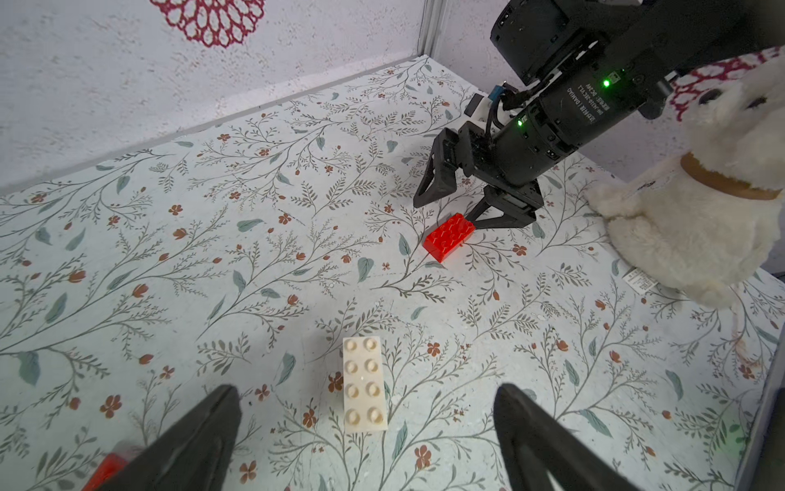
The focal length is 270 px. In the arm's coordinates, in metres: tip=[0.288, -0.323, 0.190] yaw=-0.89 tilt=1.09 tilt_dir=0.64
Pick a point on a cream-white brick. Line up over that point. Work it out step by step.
Cream-white brick: at (365, 385)
Where the gripper would land: (358, 428)
Offset right in the image ≈ 0.004 m
Offset up in the image ≈ 0.026 m
Image right, in the arm's axes = (cos(yaw), sin(yaw)) = (cos(-0.89), sin(-0.89)) = (0.629, -0.777)
Image up, in the arm's axes = (-sin(yaw), cos(yaw)) = (0.777, 0.629)
Move = offset right × image right + offset up × image up = 0.004 × (0.629, -0.777) + 0.026 × (0.777, 0.629) = (0.023, 0.013) m
New position = tip + move = (0.288, -0.323) + (0.023, 0.013) = (0.311, -0.310) m
Length of the move = √(0.023² + 0.013²) = 0.026 m
Already lined up (within 0.02 m)? 0.026 ≥ 0.02, so no
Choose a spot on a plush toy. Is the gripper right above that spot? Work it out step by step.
Plush toy: at (687, 229)
Where the gripper would land: (358, 428)
Offset right in the image ≈ 0.379 m
Offset up in the image ≈ 0.186 m
Image right, in the arm's axes = (cos(yaw), sin(yaw)) = (cos(-0.89), sin(-0.89)) = (0.629, -0.777)
Image up, in the arm's axes = (-sin(yaw), cos(yaw)) = (0.777, 0.629)
Move = offset right × image right + offset up × image up = 0.379 × (0.629, -0.777) + 0.186 × (0.777, 0.629) = (0.383, -0.177) m
New position = tip + move = (0.288, -0.323) + (0.383, -0.177) = (0.671, -0.500) m
Length of the move = √(0.383² + (-0.177)²) = 0.422 m
Lined up (within 0.02 m)? 0.422 ≥ 0.02, so no
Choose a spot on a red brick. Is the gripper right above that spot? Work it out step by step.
Red brick: at (449, 236)
Where the gripper would land: (358, 428)
Offset right in the image ≈ 0.107 m
Offset up in the image ≈ 0.193 m
Image right, in the arm's axes = (cos(yaw), sin(yaw)) = (cos(-0.89), sin(-0.89)) = (0.629, -0.777)
Image up, in the arm's axes = (-sin(yaw), cos(yaw)) = (0.777, 0.629)
Move = offset right × image right + offset up × image up = 0.107 × (0.629, -0.777) + 0.193 × (0.777, 0.629) = (0.217, 0.038) m
New position = tip + move = (0.288, -0.323) + (0.217, 0.038) = (0.505, -0.285) m
Length of the move = √(0.217² + 0.038²) = 0.220 m
Lined up (within 0.02 m)? 0.220 ≥ 0.02, so no
